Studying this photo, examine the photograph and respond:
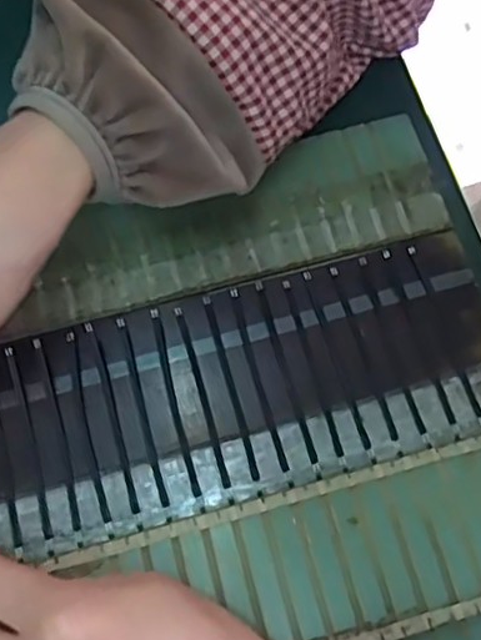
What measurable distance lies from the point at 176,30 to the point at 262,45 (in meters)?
0.037

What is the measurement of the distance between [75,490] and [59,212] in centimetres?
11.2

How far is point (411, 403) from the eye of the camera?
30.0cm

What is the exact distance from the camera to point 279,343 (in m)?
0.312

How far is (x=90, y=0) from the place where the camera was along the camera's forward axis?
282mm

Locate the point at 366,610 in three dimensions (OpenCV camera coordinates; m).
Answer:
(0.048, 0.109, 0.267)

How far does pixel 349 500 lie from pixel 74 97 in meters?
0.187

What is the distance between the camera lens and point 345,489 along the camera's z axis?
0.283 m

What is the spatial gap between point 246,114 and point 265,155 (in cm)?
2.1

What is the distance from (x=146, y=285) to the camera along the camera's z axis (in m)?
0.327

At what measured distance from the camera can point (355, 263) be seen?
32.2 cm

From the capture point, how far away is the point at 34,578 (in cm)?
24.6

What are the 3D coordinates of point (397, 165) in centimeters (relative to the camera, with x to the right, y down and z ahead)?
(7.6, -7.4, 34.2)

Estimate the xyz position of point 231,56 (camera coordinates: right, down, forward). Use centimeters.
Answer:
(-0.3, -10.6, 29.0)

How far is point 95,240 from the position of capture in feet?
1.088

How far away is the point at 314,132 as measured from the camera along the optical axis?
0.348m
